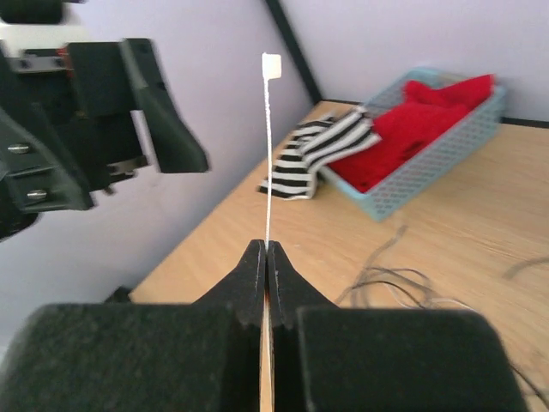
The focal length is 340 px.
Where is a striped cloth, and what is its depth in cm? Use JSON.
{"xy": [324, 141], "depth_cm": 66.3}
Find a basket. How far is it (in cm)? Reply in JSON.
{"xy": [477, 128], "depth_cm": 54.6}
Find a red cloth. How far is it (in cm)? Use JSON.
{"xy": [408, 128], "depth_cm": 60.7}
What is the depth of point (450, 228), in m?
0.508
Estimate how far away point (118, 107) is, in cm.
24.7
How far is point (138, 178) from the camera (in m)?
0.766
